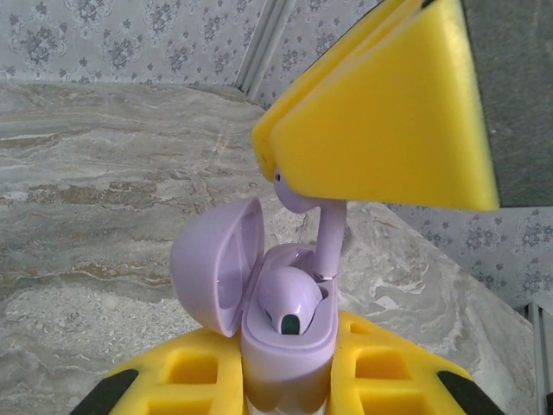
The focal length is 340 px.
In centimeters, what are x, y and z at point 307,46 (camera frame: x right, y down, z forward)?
(5.6, -34.0, 70.9)

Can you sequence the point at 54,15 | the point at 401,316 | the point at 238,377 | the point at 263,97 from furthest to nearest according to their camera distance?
the point at 263,97 → the point at 54,15 → the point at 401,316 → the point at 238,377

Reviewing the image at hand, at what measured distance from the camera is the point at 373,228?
21.19 inches

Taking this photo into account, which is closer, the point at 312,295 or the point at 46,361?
the point at 312,295

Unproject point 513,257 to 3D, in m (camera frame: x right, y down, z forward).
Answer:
(0.413, 0.087, 0.595)

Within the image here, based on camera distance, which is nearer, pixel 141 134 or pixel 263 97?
pixel 141 134

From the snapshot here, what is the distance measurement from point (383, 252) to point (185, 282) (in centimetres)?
46.8

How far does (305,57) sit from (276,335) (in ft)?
2.43

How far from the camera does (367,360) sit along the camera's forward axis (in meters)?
0.07

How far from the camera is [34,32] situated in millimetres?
429

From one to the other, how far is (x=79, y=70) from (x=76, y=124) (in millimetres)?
150

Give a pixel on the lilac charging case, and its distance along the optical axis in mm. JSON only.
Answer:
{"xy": [289, 350], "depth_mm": 62}

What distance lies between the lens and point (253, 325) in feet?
0.22

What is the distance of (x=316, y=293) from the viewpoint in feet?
0.24

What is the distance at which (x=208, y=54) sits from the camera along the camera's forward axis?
675 mm

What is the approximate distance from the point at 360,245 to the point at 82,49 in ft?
1.61

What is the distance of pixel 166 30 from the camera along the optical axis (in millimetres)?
569

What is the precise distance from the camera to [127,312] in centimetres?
26.5
